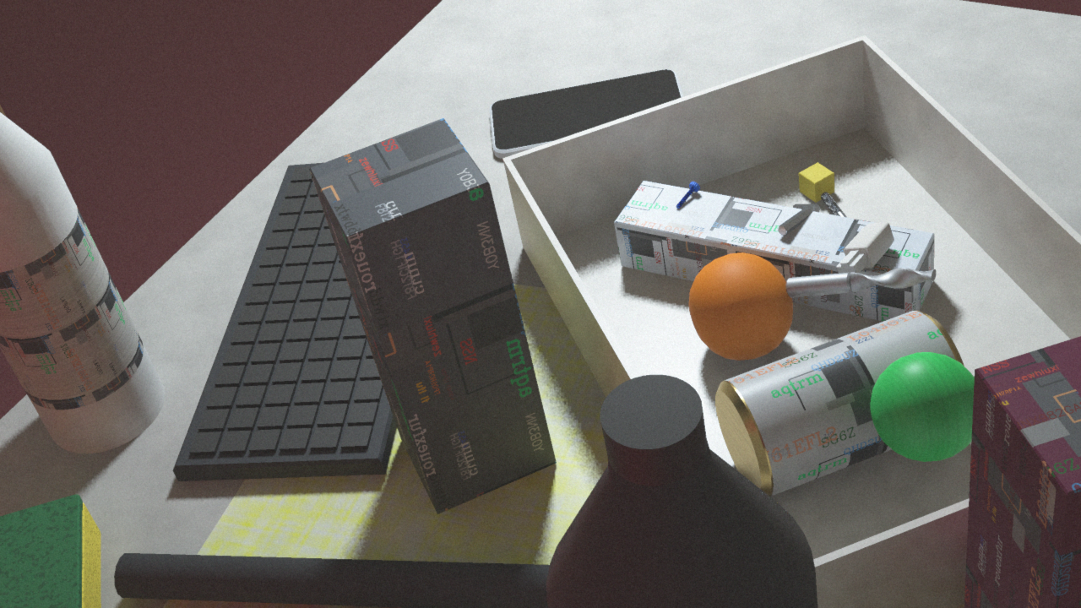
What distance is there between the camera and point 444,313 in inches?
28.89

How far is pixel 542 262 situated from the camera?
923 mm

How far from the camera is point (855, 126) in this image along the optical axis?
101.0 centimetres

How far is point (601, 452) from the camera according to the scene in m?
0.83

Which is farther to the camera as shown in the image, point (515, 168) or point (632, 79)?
point (632, 79)

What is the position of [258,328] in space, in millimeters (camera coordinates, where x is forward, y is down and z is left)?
(941, 16, 184)

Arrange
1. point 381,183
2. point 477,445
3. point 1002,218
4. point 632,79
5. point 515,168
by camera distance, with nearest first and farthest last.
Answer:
point 381,183 → point 477,445 → point 1002,218 → point 515,168 → point 632,79

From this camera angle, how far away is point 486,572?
749mm

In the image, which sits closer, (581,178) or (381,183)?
(381,183)

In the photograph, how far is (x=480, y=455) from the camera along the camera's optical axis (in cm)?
80.3

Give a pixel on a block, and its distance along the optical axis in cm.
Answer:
(816, 181), 95.2 cm

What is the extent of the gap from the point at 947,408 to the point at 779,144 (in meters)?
0.34

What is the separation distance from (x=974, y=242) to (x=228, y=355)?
0.48m

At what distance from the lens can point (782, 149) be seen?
1.00 metres

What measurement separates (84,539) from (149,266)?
1487 millimetres

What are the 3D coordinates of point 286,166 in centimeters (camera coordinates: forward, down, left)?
(110.5, -10.5, 19.4)

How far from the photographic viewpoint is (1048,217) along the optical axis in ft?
2.65

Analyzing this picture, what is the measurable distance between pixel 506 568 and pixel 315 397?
196mm
